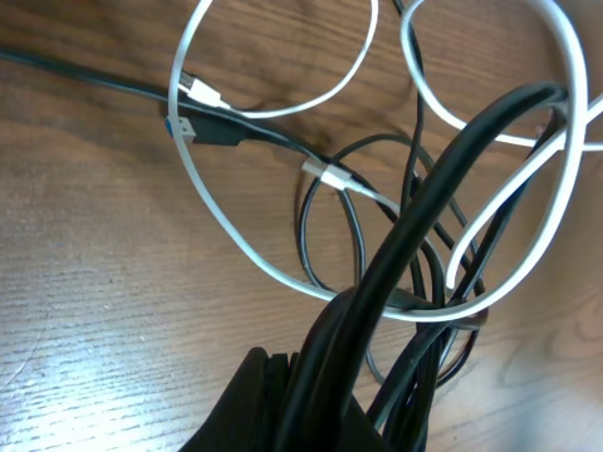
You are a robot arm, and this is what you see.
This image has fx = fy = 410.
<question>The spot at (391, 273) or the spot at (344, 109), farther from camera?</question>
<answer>the spot at (344, 109)</answer>
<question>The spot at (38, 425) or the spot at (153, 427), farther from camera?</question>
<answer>the spot at (153, 427)</answer>
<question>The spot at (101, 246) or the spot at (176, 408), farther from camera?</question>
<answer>the spot at (176, 408)</answer>
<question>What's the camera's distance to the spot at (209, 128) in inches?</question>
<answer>around 8.8 in</answer>
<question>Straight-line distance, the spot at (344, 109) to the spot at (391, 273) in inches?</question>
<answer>around 8.7 in</answer>
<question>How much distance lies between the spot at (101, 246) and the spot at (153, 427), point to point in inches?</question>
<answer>around 4.2 in</answer>
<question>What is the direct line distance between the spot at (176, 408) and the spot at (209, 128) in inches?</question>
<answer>around 6.3 in</answer>
